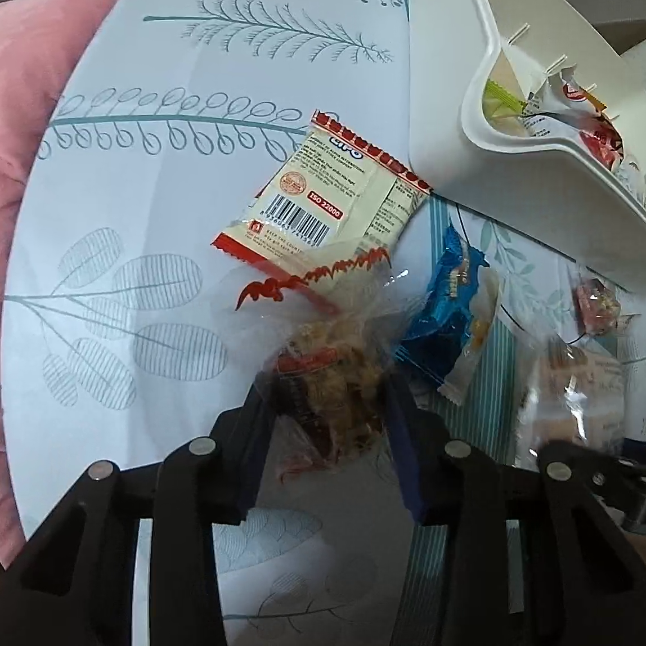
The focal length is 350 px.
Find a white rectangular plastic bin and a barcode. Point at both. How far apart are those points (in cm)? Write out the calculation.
White rectangular plastic bin: pixel (591, 210), depth ~ 13.4 cm
Barcode: pixel (285, 212), depth ~ 14.1 cm
Gap across the image ~ 15.2 cm
Depth gap = 14.1 - 13.4 = 0.7 cm
Distance = sqrt(gap across the image**2 + depth gap**2) = sqrt(15.2**2 + 0.7**2) = 15.2 cm
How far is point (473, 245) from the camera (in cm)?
17.8
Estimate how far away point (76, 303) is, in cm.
11.5
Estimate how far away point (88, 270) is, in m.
0.118
